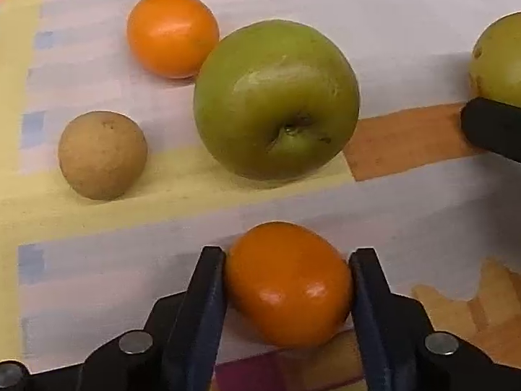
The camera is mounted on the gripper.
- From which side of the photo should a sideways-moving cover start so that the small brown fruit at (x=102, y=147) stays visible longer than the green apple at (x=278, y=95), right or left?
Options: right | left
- right
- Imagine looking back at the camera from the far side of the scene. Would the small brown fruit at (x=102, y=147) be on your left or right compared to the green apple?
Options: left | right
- right
